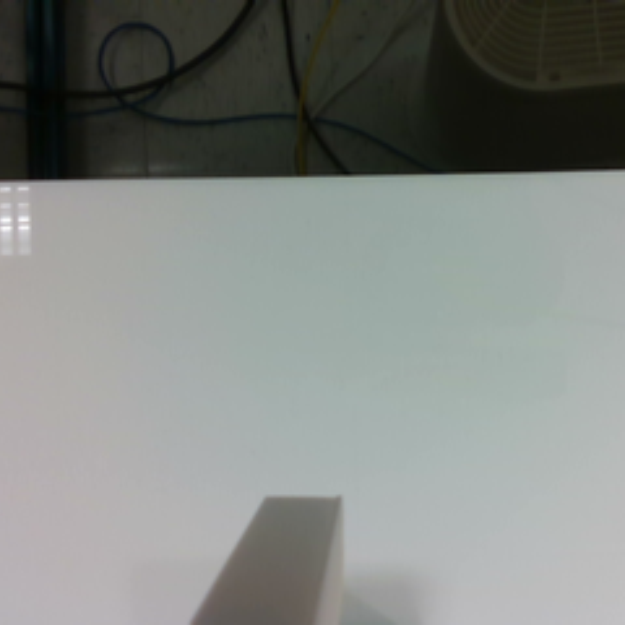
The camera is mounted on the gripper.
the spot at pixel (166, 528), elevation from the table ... 0.0 cm
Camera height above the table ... 30.8 cm
